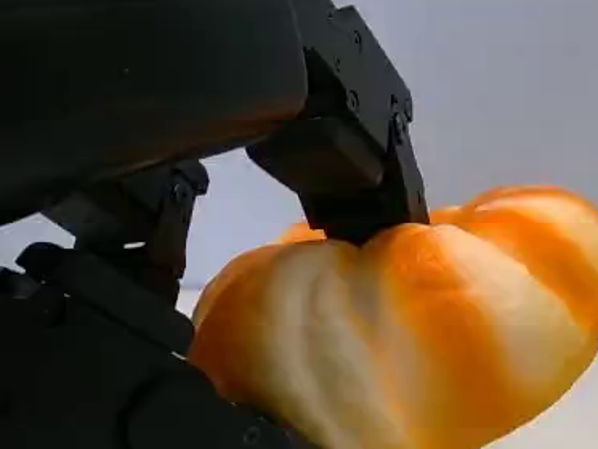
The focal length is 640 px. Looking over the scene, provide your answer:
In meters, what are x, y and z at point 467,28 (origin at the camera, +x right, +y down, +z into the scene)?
(0.110, -0.128, 0.421)

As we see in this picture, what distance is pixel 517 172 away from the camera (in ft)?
1.464

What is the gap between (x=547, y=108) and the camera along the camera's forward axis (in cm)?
42.4

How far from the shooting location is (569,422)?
0.961ft

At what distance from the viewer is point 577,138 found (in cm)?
42.6

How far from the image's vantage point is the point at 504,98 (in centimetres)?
43.0

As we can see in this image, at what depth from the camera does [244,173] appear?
503mm

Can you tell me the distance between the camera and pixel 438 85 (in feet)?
1.446

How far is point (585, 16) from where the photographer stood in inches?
15.66

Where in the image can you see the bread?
[412,340]

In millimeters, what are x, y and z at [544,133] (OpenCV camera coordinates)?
(167, -62, 431)
